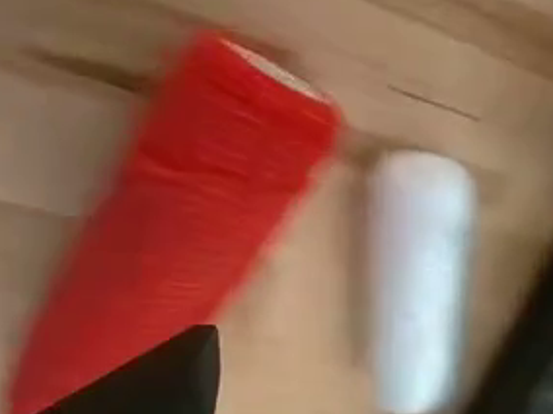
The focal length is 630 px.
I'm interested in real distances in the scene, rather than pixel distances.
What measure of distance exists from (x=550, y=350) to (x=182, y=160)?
5.60 inches

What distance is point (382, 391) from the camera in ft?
0.716

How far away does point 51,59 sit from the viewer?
0.162 metres

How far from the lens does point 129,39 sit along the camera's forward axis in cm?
16.3

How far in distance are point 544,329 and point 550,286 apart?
1.5 cm

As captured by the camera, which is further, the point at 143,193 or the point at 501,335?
the point at 501,335

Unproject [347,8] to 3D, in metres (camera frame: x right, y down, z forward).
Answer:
(0.019, -0.051, 0.165)

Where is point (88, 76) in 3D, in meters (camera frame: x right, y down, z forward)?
(-0.045, -0.032, 0.165)

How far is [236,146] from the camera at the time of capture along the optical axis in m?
0.151

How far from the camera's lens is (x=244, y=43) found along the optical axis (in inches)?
6.53

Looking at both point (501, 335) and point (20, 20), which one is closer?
point (20, 20)

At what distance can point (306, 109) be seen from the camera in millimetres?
150

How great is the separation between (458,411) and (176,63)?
0.165 m

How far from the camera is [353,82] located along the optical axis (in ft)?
0.571

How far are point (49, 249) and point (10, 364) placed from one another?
0.040m

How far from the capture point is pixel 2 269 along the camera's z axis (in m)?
0.186

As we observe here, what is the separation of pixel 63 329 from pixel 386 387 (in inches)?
4.24

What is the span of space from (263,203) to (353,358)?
0.086 meters

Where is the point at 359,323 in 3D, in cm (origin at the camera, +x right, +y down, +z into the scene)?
(2.8, 4.0, 21.1)

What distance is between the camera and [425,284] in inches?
7.83

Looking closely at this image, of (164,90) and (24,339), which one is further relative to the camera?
(24,339)
